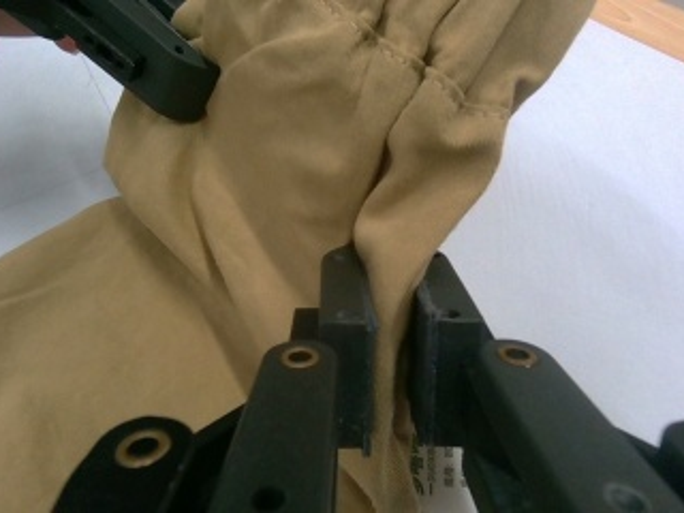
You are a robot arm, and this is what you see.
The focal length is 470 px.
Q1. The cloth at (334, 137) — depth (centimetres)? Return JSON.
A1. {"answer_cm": 8.9}

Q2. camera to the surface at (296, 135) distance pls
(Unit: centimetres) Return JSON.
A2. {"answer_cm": 9.3}

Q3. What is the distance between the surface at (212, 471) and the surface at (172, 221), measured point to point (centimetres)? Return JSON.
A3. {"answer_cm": 9.4}

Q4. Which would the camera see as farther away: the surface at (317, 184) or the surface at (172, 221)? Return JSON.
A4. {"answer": "surface at (172, 221)"}

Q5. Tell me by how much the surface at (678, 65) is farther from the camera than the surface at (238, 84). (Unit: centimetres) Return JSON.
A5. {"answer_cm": 17.7}

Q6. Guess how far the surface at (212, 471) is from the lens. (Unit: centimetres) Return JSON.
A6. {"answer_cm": 6.2}

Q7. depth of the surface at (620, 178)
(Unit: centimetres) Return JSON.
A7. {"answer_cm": 22.4}

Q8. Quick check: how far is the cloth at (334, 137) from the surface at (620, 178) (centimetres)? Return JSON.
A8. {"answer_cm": 19.2}

